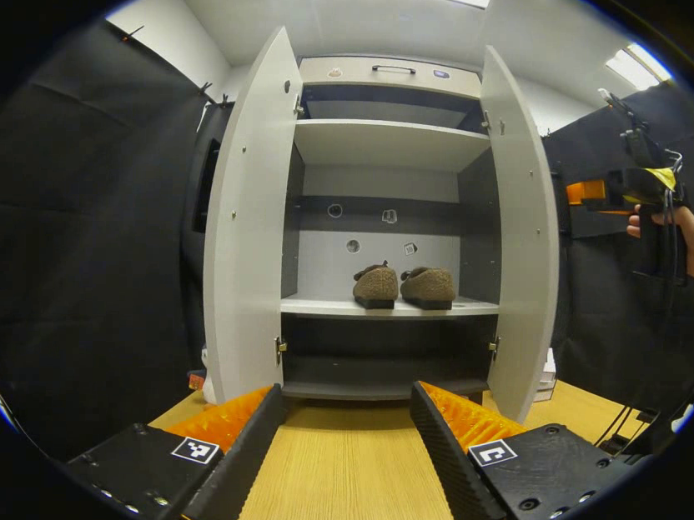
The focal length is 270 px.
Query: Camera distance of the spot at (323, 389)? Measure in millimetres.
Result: 507
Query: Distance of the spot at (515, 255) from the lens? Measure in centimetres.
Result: 41.8
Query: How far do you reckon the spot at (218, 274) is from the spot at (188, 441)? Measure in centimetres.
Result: 24.0
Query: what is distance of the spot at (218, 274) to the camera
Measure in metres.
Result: 0.277
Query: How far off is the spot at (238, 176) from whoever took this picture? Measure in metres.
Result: 0.298
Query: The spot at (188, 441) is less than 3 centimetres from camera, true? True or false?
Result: False
